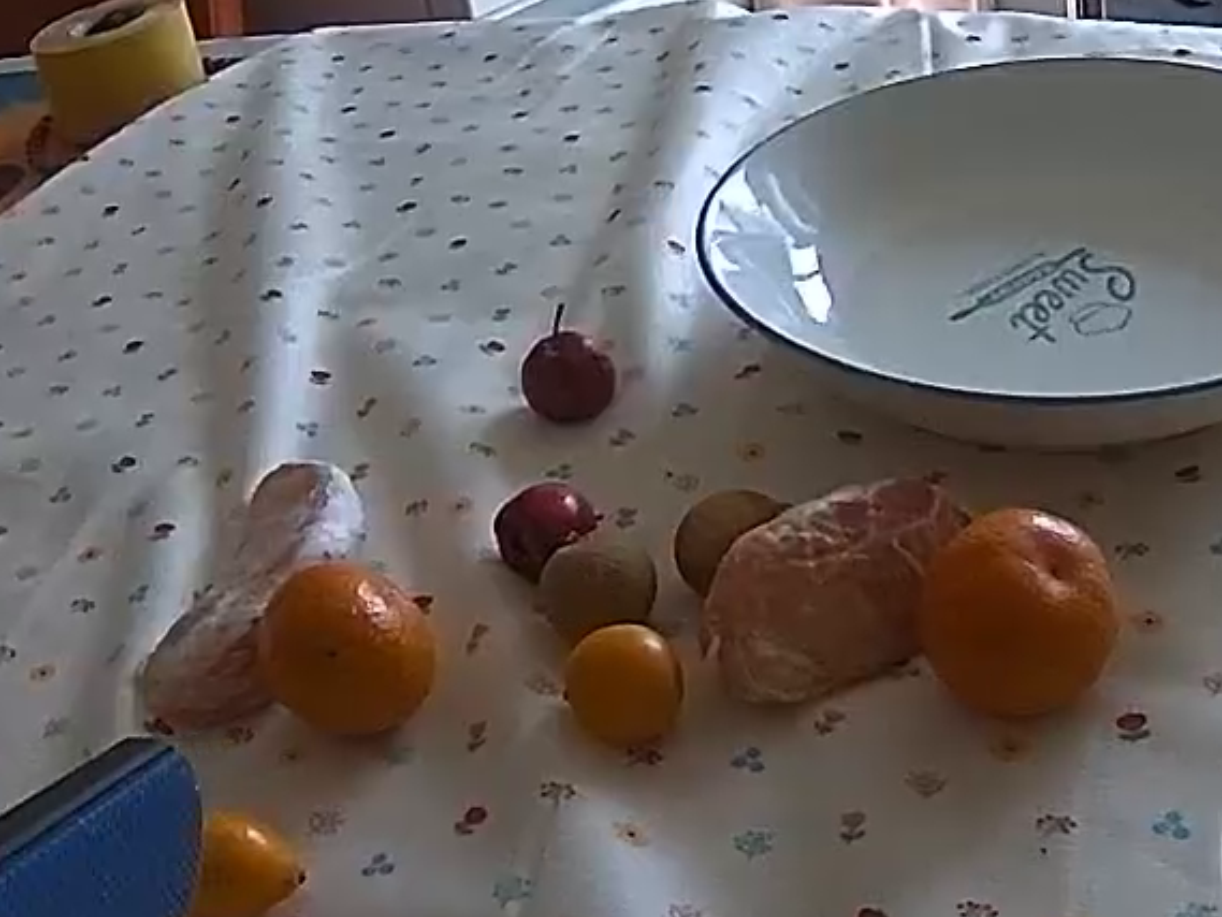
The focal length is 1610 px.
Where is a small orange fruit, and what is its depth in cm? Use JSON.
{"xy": [1023, 615], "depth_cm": 31.0}
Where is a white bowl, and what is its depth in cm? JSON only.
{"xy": [1023, 245], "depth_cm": 48.4}
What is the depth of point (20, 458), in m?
0.47
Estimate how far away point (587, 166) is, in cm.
59.8
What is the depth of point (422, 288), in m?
0.53
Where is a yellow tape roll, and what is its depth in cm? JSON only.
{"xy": [117, 61], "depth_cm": 70.6}
